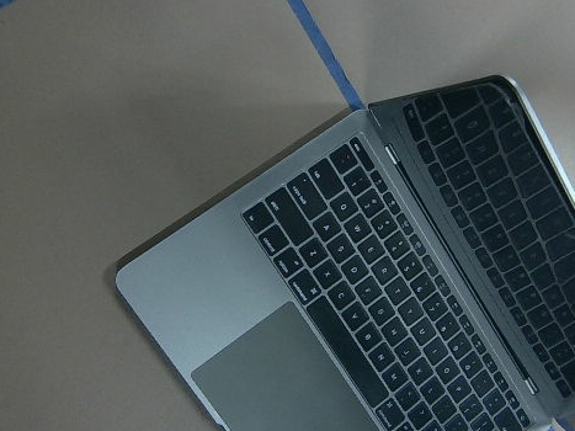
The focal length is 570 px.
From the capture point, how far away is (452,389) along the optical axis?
440 millimetres

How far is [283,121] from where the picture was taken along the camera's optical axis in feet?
1.32

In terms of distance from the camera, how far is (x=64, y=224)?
0.37 m

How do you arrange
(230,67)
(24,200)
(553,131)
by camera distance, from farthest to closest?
(553,131) > (230,67) > (24,200)

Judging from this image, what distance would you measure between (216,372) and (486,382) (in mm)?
214

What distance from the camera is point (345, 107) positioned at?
0.41m

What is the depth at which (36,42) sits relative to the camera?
36.1 centimetres

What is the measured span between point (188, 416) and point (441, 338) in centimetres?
19.5

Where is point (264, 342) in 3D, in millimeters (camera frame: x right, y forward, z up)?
(-16, 403, -89)

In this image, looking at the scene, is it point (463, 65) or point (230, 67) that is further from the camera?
point (463, 65)

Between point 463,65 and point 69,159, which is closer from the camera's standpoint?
point 69,159

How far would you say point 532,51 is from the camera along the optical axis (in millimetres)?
450

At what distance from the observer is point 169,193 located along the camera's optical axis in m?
0.39

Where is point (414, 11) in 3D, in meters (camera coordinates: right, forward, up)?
(0.095, 0.423, 0.152)

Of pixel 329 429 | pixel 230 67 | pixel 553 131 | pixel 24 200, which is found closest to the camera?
pixel 24 200

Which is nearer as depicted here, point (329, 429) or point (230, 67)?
point (230, 67)

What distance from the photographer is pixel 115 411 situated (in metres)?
0.38

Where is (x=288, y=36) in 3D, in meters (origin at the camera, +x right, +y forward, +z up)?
(0.001, 0.400, 0.126)

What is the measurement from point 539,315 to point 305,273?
15.6 cm

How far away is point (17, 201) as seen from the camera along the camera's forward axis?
14.29 inches

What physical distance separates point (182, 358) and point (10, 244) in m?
0.13

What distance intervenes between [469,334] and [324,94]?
21.6 centimetres

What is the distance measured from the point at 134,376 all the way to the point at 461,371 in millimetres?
243
